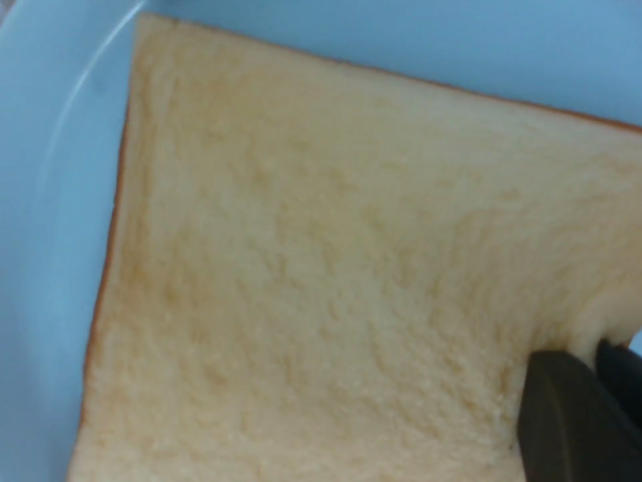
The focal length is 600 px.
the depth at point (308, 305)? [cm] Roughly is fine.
The camera is 12 cm from point (308, 305).
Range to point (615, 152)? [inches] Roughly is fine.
It's about 4 in away.
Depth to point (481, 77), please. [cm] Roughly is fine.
About 13 cm.
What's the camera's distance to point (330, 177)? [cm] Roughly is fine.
Roughly 12 cm from the viewpoint.
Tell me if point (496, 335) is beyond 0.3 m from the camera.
No.
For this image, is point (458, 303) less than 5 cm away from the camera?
No.
